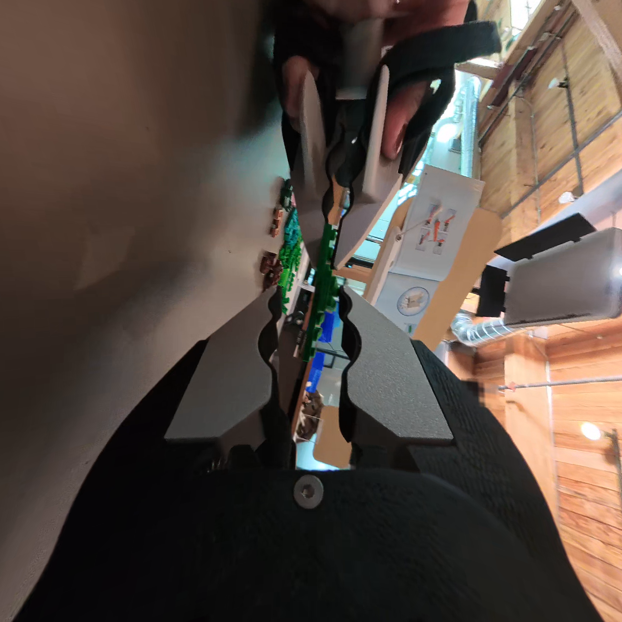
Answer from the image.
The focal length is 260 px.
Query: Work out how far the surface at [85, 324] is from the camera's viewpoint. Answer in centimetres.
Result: 6.7 centimetres.
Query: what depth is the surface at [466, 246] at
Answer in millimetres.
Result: Close to 509 millimetres.
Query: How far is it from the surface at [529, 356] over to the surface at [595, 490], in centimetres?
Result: roughly 123.4 centimetres
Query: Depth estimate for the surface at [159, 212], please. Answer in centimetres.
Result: The camera is 8.3 centimetres from the surface at [159, 212].
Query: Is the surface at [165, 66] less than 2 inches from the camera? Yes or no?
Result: No
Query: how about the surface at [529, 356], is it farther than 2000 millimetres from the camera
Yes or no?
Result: Yes
